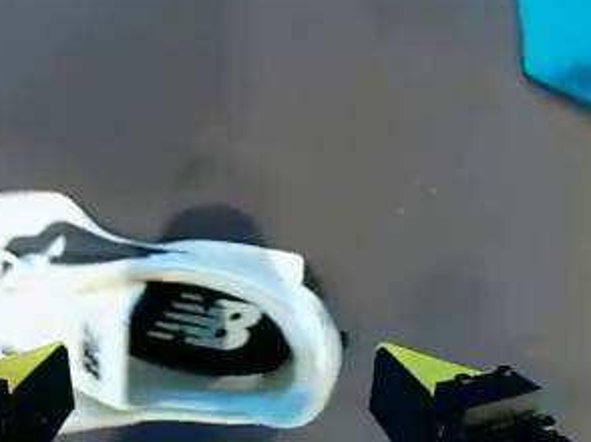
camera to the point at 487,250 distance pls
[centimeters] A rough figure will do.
Depth: 30 cm.
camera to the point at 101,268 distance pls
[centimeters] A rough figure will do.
Depth: 16 cm.
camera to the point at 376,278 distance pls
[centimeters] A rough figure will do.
Depth: 28 cm.
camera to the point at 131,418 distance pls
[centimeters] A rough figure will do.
Depth: 16 cm.
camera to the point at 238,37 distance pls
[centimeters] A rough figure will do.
Depth: 26 cm.
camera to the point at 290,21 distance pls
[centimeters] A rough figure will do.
Depth: 27 cm.
